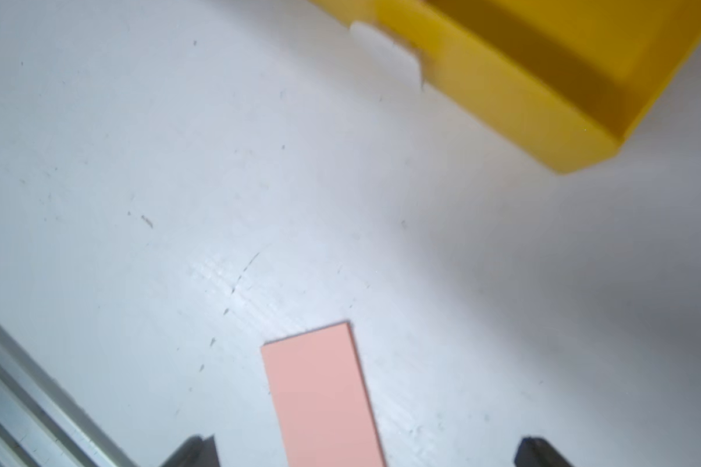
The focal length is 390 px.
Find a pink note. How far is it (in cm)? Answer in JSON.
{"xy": [328, 428], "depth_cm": 20.8}
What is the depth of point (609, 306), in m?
0.181
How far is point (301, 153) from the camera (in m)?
0.211
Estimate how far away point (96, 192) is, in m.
0.239
